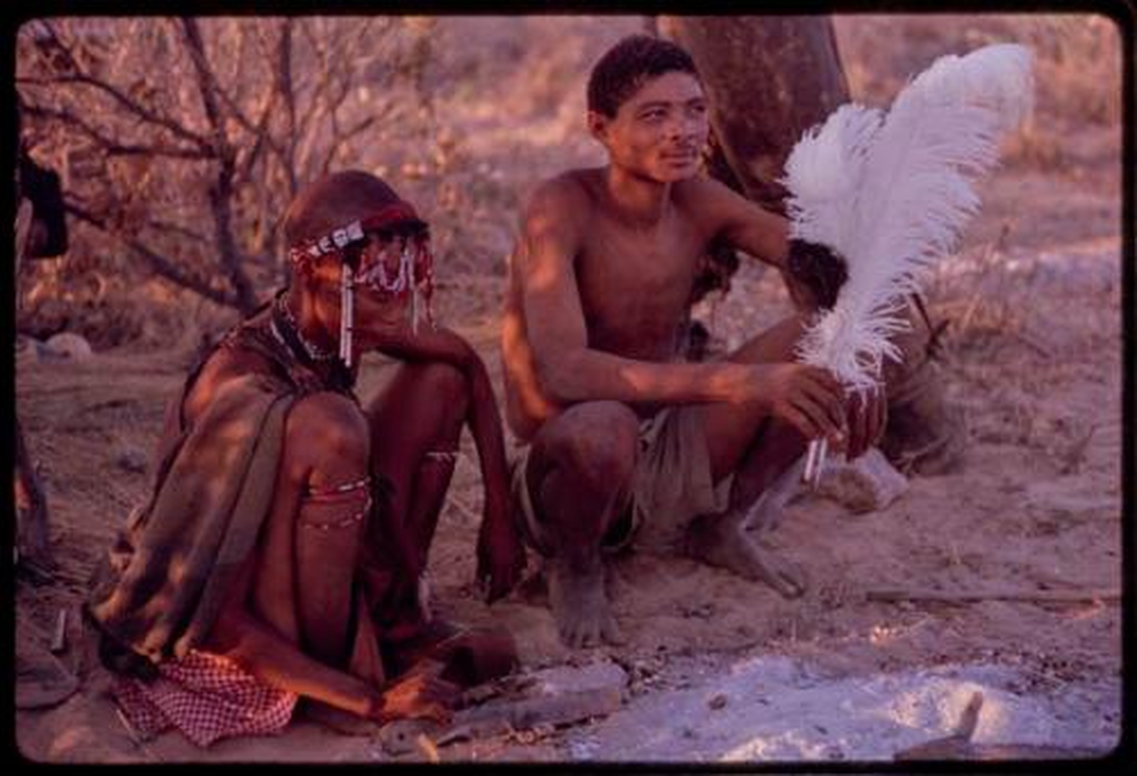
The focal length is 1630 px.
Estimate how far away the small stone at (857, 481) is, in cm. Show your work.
Endpoints: (818, 494), (903, 474)
True span ≈ 25.2 cm
Span in pixels = sqrt((903 - 818)^2 + (494 - 474)^2) = 87 px
Distance from the camera = focal length * true span / span in pixels = 1630 * 25.2 / 87 = 472.1 cm
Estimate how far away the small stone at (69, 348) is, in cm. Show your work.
Endpoints: (40, 345), (93, 352)
True span ≈ 20.0 cm
Span in pixels = sqrt((93 - 40)^2 + (352 - 345)^2) = 53 px
Distance from the camera = focal length * true span / span in pixels = 1630 * 20.0 / 53 = 615.1 cm
